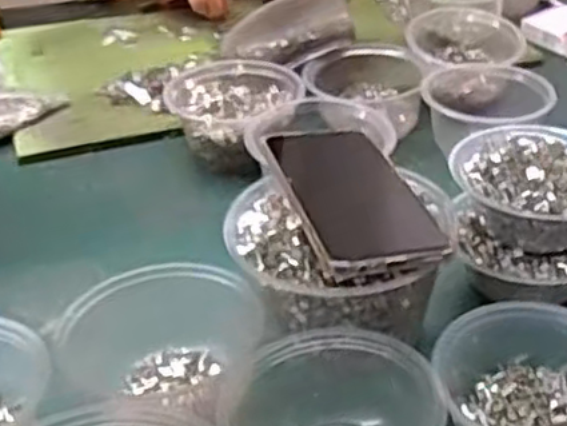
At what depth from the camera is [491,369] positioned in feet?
1.742

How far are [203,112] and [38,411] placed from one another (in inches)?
13.15

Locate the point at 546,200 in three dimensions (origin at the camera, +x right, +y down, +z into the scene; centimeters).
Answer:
(16.5, -0.7, 53.6)

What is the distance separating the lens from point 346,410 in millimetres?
530

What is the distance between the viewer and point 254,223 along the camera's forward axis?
21.95 inches

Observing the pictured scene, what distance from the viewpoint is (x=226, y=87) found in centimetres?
81.5

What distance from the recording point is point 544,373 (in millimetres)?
522

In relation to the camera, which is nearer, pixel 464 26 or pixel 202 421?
pixel 202 421

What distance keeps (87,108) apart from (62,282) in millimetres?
238

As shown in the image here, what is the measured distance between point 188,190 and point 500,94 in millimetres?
317

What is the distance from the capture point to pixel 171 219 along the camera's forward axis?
2.321 feet

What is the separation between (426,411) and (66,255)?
1.055 ft

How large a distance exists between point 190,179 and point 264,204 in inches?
7.70

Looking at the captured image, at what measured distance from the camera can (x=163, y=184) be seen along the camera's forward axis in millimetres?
746

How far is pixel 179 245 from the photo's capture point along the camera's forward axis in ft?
2.238

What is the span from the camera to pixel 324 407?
53.4 cm

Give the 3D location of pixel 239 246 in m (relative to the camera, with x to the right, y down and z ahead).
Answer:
(-0.025, 0.020, 0.546)

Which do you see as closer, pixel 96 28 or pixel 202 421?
pixel 202 421

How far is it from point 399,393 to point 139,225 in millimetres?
295

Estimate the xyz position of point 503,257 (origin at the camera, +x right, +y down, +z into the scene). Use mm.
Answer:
(147, 30, 573)
